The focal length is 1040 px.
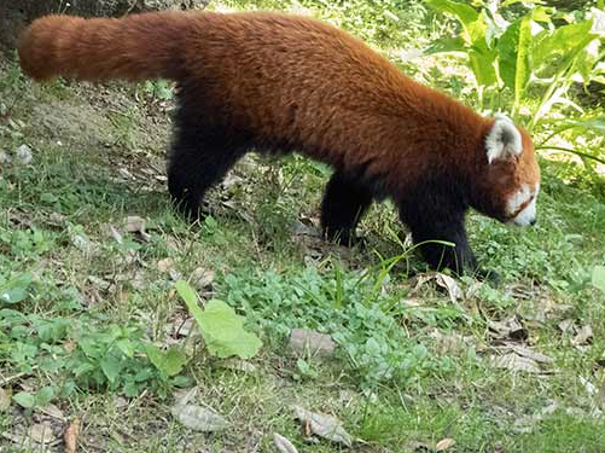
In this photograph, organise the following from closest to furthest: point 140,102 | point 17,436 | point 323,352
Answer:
point 17,436 < point 323,352 < point 140,102

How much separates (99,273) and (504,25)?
134 inches

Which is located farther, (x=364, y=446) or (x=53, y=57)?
(x=53, y=57)

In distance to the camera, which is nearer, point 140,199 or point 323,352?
point 323,352

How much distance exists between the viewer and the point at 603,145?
21.7ft

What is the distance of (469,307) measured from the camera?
4.22 metres

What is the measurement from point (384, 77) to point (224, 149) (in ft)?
2.71

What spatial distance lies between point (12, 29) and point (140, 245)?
209 centimetres

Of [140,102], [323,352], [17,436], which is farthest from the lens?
[140,102]

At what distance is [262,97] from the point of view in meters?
4.59

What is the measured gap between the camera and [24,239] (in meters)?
3.78

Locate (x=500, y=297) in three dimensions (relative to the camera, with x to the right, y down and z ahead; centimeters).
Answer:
(81, 29, 429)

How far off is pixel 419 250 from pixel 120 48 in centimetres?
162

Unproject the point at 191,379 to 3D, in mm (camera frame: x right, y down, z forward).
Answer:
(-322, 445, 3053)

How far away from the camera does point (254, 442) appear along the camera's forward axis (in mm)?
2889

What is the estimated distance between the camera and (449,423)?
3134 millimetres

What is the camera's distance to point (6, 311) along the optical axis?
10.4ft

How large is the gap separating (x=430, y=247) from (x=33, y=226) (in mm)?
1753

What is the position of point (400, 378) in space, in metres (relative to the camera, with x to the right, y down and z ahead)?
(0.31, 0.48, 3.30)

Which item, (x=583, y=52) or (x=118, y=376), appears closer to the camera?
(x=118, y=376)

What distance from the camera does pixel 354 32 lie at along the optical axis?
7538 millimetres

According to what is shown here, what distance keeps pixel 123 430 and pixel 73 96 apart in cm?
312

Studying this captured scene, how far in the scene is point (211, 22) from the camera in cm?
469
